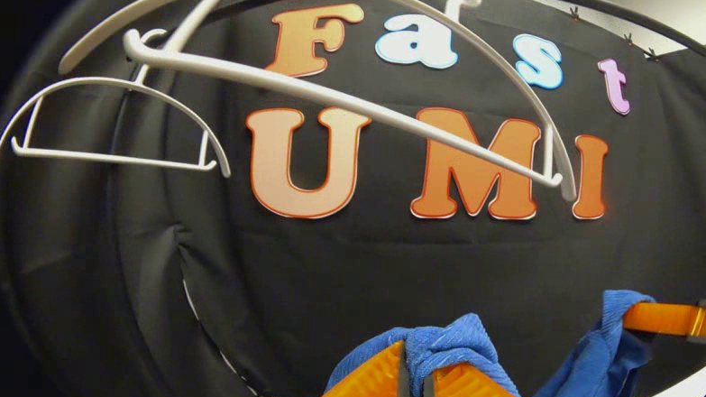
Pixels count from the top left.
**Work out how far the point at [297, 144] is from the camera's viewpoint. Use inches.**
29.0

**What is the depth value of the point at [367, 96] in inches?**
28.0

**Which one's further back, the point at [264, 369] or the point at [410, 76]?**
point at [264, 369]

